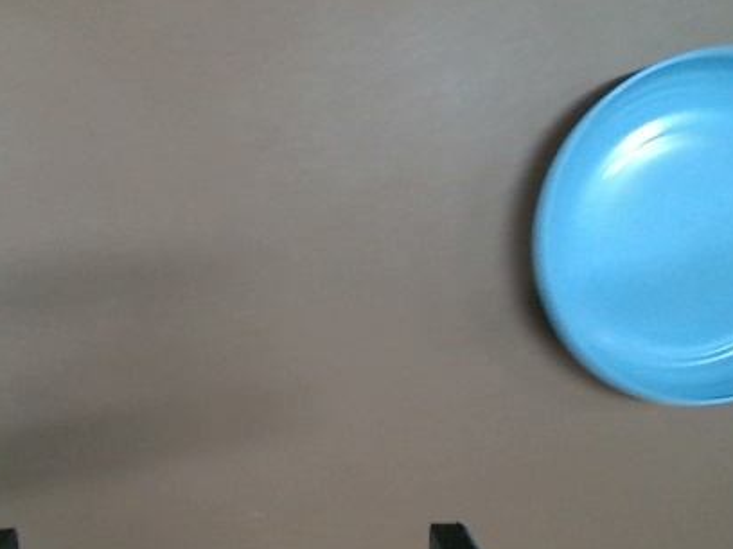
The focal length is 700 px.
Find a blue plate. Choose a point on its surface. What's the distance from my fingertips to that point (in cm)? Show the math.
Where the fingertips would meet: at (227, 535), depth ~ 16.4 cm
Blue plate: at (690, 225), depth ~ 40.1 cm
Forward = object depth - fingertip depth = 40.1 - 16.4 = 23.7 cm
Right of the fingertips ~ 25.3 cm
Down from the fingertips ~ -9.3 cm
Total distance = sqrt(forward**2 + right**2 + down**2) = sqrt(23.7**2 + 25.3**2 + (-9.3)**2) = 35.9 cm
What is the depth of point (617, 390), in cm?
42.0
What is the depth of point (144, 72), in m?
0.386
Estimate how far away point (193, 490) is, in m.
0.421
